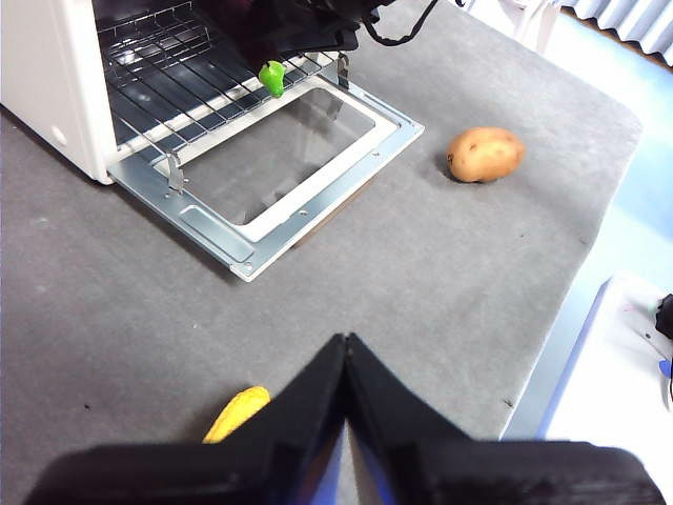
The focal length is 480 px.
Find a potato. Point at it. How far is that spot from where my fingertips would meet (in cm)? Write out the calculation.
Where the fingertips would meet: at (348, 367), depth: about 12.3 cm
Potato: at (487, 153), depth: about 53.7 cm
Forward = object depth - fingertip depth = 53.7 - 12.3 = 41.4 cm
Right of the fingertips: about 15.9 cm
Down from the fingertips: about -14.2 cm
Total distance = sqrt(forward^2 + right^2 + down^2) = sqrt(41.4^2 + 15.9^2 + (-14.2)^2) = 46.6 cm
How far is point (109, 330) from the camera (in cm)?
36.8
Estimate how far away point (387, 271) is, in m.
0.465
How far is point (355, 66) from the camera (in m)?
0.666
